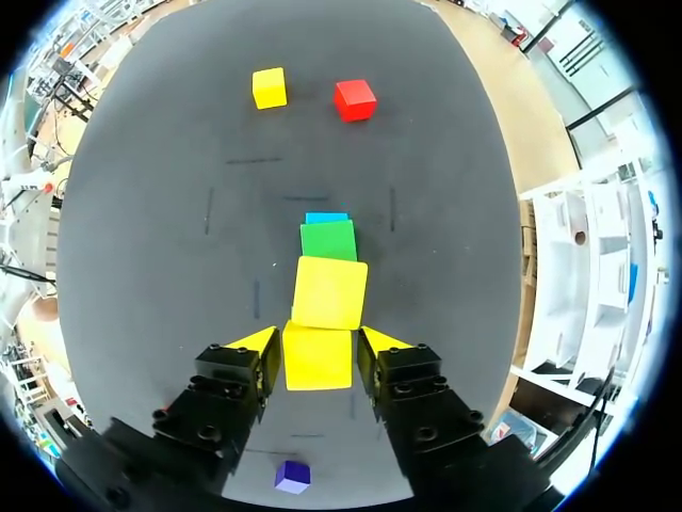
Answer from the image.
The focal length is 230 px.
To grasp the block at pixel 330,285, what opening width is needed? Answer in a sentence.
For the block at pixel 330,285, the width is 0.029 m.
